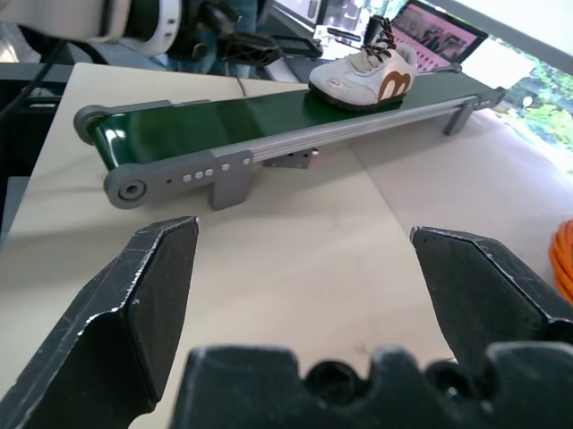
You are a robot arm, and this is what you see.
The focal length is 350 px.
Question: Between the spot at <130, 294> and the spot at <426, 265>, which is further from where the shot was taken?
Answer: spot at <426, 265>

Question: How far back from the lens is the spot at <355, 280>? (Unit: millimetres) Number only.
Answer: 333

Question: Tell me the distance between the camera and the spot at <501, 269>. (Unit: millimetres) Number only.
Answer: 68

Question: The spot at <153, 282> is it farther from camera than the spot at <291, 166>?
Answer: No.

